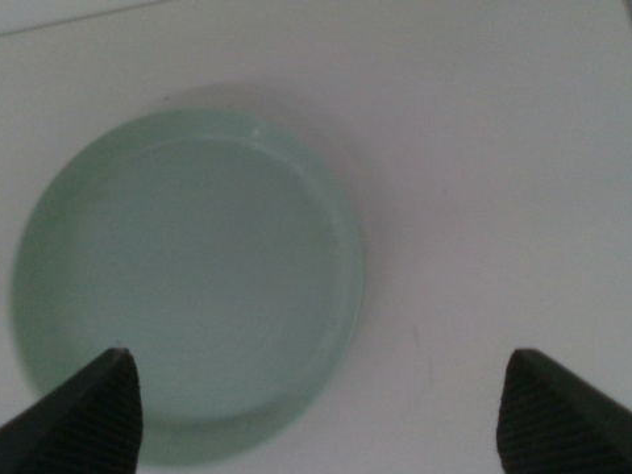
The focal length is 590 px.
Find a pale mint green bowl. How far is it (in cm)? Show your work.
Location: (188, 285)
Edges: (48, 187), (331, 374)
Span in the image = sqrt((331 - 48)^2 + (374 - 187)^2) = 339 px
Actual span ≈ 18.1 cm
Depth = focal length * actual span / span in the image = 590 * 18.1 / 339 = 31.5 cm
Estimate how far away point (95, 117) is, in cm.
35.2
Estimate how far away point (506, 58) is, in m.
0.331
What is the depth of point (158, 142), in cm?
33.5
